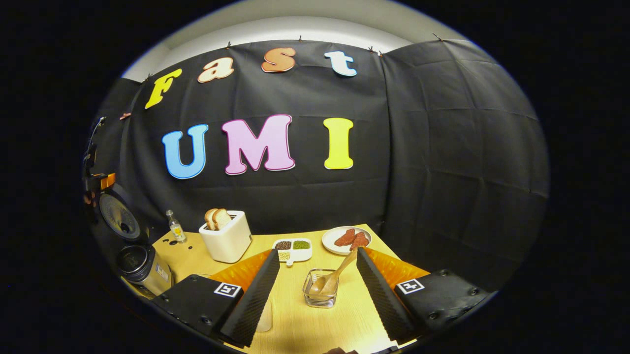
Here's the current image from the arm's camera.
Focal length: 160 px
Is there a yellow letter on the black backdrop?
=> Yes, there are yellow letters on the backdrop.
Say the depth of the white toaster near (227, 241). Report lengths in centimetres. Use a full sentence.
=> The white toaster near (227, 241) lies at roughly 43.9 centimetres from the camera.
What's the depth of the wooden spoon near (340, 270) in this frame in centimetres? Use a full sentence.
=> In camera coordinates, the wooden spoon near (340, 270) has a depth of 28.7 centimetres.
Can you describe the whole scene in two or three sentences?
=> A fisheye view shows a light wooden table set with food and kitchen items, including a white toaster holding bread, a divided dish, a plate of reddish food and a clear container with a wooden utensil. Two dark gripper jaws with orange parts and square markers reach in from the bottom. Behind the table, colourful letters are fixed to a black cloth backdrop.
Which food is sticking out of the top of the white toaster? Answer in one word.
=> Bread
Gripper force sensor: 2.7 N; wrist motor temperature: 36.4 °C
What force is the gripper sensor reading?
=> The gripper force sensor reads 2.7 N.
